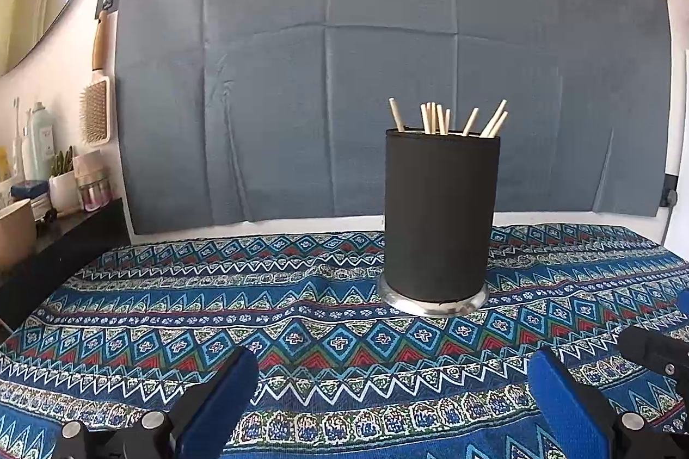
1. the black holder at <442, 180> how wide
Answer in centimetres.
approx. 9.9 centimetres
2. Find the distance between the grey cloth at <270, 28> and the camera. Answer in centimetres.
approx. 39.9 centimetres
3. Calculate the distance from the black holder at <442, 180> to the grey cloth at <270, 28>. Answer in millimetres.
approx. 387 millimetres
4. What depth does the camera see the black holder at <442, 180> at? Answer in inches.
approx. 10.5 inches
